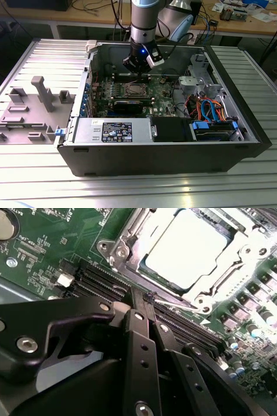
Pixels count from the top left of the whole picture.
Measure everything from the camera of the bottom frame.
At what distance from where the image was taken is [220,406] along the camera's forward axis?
0.321 ft

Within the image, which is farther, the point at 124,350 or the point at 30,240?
the point at 30,240

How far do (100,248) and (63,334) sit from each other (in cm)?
8.7

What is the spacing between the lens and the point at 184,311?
190 mm

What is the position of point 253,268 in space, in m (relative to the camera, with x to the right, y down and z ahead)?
(0.082, -0.031, 0.171)

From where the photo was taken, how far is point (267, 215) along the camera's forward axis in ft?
0.491

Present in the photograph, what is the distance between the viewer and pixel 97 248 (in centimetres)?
15.9

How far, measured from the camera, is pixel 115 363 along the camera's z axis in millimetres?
88

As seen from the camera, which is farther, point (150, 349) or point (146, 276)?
point (146, 276)

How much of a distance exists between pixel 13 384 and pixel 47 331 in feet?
0.065

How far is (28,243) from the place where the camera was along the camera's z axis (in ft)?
0.511

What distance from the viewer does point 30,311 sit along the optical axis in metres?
0.081

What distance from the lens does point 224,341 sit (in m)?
0.207

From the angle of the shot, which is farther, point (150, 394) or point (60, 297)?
point (60, 297)

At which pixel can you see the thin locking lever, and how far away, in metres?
(177,304), 0.185 metres

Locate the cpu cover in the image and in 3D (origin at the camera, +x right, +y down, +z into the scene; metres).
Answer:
[199,300], at (0.047, -0.009, 0.180)

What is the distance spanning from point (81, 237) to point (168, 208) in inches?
2.37

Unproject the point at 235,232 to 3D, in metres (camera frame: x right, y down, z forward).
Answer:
(0.062, -0.051, 0.152)

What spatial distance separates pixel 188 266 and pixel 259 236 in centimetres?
4.9
